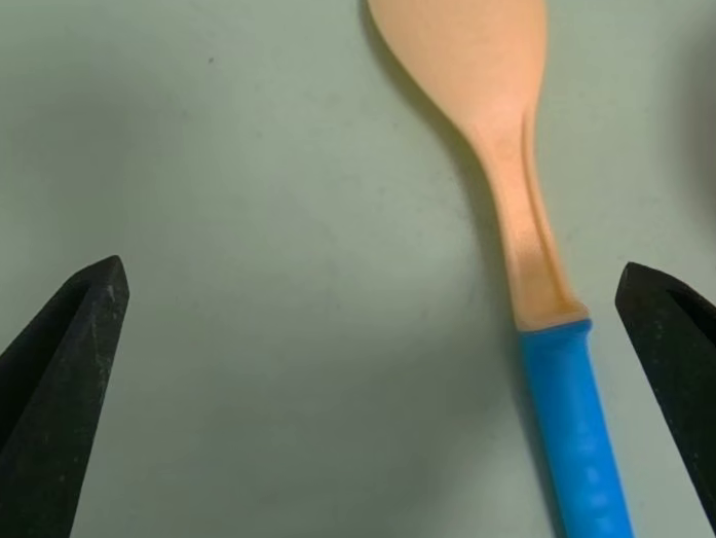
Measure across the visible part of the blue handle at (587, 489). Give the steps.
Physical size ≈ 1.5 cm
Edge pixels: (556, 496), (619, 483)
Apparent size = sqrt((619 - 556)^2 + (496 - 483)^2) = 64 px
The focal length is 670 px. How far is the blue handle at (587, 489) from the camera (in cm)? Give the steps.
Distance = focal length * physical size / apparent size = 670 * 1.5 / 64 = 15.7 cm
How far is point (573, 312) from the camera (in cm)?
14.8
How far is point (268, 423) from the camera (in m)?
0.162
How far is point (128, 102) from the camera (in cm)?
17.0
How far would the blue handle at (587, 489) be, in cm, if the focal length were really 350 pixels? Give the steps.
Distance = focal length * physical size / apparent size = 350 * 1.5 / 64 = 8.2 cm
